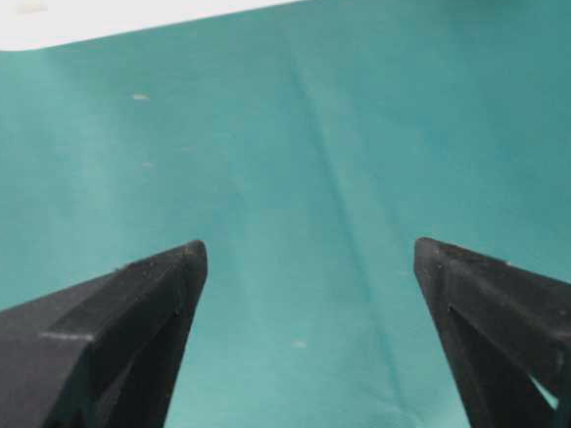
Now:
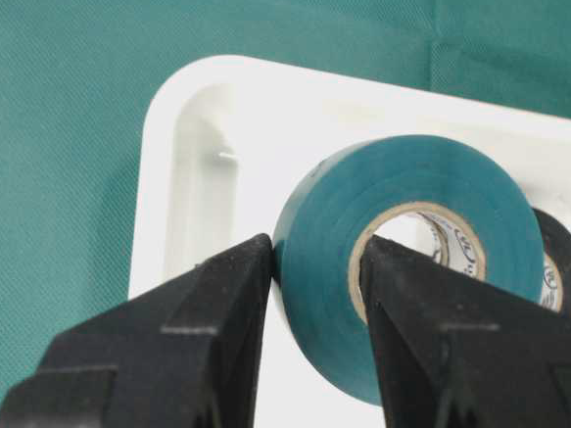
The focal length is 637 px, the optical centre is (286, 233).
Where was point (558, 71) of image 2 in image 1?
out of view
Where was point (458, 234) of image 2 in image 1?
out of view
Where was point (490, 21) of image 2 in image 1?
out of view
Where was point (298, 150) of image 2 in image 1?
out of view
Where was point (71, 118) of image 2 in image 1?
out of view
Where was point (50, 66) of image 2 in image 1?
out of view
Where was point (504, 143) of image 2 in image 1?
out of view
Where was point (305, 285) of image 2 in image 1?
out of view
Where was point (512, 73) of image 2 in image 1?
out of view
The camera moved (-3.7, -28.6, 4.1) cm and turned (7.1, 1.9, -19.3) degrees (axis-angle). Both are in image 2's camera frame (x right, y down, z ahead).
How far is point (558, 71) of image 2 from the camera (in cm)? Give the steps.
In image 1: out of view, so can't triangulate
Depth ~ 31.8 cm
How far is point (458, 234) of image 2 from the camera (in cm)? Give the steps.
In image 1: out of view, so can't triangulate
Depth ~ 17.0 cm
